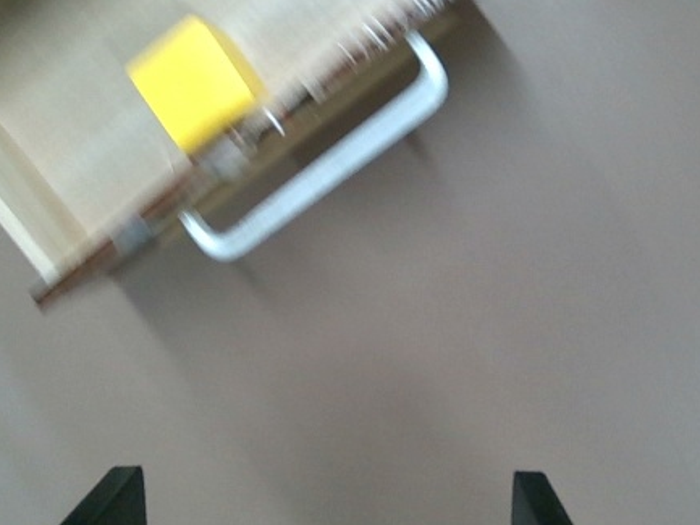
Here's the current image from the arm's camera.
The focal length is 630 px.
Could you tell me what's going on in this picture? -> A blurry, tilted view from above shows a wooden drawer with a silver handle and a yellow block inside, over a plain greyish surface, with two dark gripper tips at the bottom edge.
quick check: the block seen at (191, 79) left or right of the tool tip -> left
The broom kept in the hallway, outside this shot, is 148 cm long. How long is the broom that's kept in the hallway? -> The broom in the hallway is 148 cm long.
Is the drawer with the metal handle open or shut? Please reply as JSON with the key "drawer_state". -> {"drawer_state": "open"}
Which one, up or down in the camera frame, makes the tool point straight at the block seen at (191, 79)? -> up
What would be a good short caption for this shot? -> Yellow block in an open drawer
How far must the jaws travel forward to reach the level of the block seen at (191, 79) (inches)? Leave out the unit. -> 6.7
